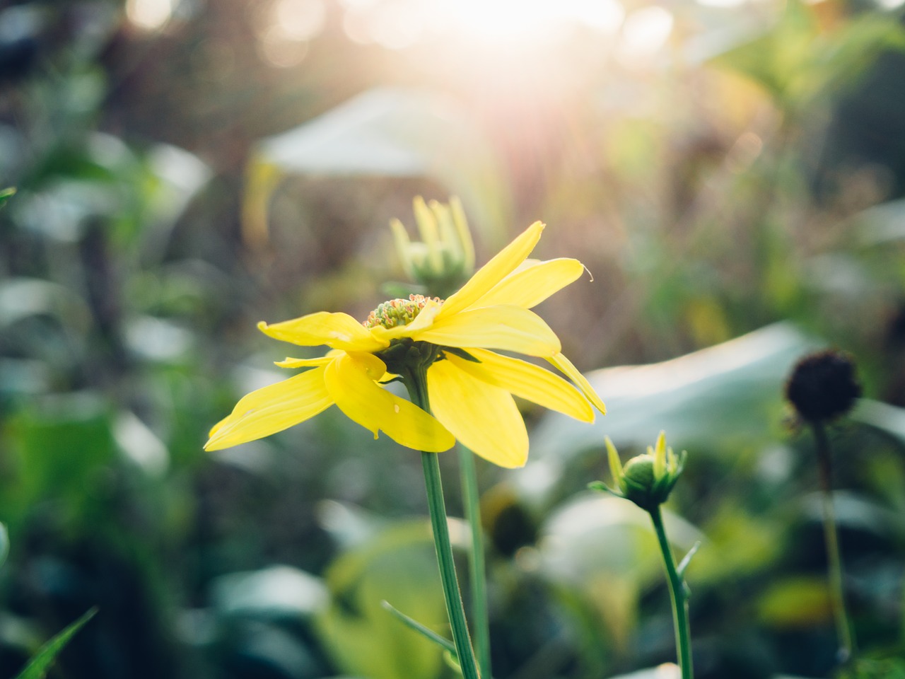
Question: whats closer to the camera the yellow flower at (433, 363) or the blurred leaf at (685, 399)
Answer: yellow flower

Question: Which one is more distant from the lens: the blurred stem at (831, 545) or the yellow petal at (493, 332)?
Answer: blurred stem

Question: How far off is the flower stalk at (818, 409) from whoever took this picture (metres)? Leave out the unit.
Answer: 0.24

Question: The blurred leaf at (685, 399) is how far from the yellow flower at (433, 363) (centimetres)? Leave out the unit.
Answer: 13

